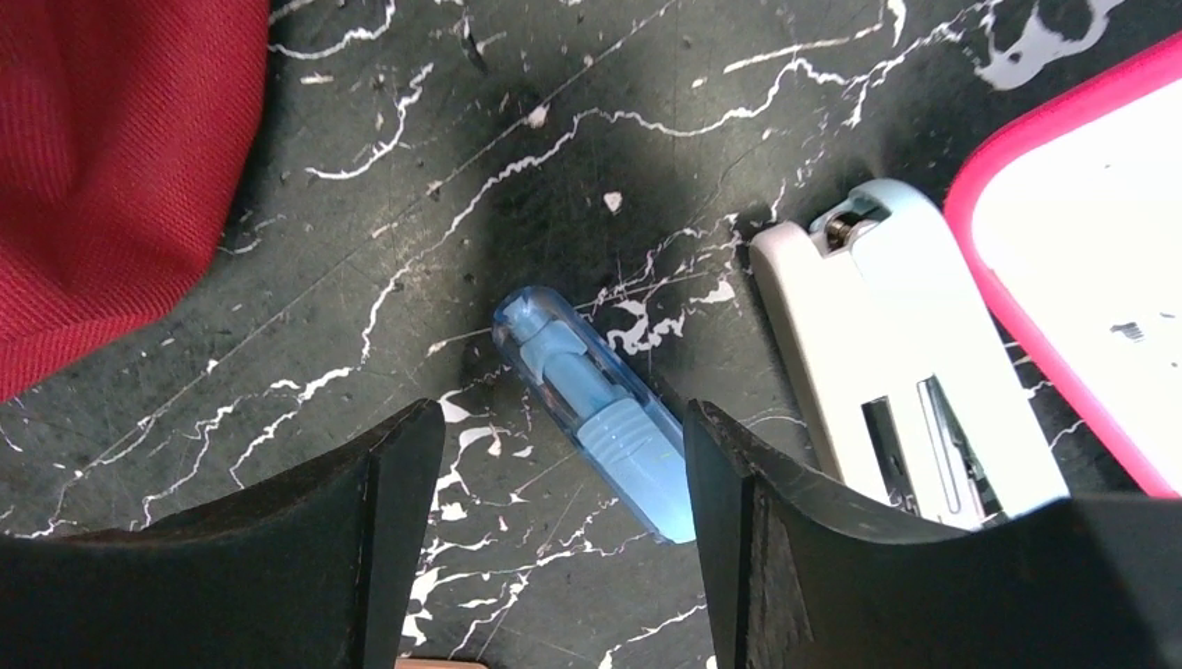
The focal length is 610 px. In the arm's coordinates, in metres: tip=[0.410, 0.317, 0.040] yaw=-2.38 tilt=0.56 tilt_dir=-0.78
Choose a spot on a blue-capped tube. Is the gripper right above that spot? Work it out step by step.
Blue-capped tube: at (605, 407)
Where the gripper would land: (561, 400)
Gap right in the image ~ 0.011 m
Gap up in the image ~ -0.001 m
Image right, in the arm's axes = (cos(yaw), sin(yaw)) = (cos(-2.38), sin(-2.38)) = (-0.724, -0.690)
Image up, in the arm's axes = (-sin(yaw), cos(yaw)) = (0.690, -0.724)
Move = gap right * image right + gap up * image up = 0.011 * (-0.724, -0.690) + (-0.001) * (0.690, -0.724) = (-0.009, -0.007) m
Target = tip + move = (0.410, 0.317) + (-0.009, -0.007) = (0.401, 0.310) m
Distance to move = sqrt((-0.009)**2 + (-0.007)**2) = 0.011 m
Lined up (within 0.02 m)? 0.011 < 0.02, so yes
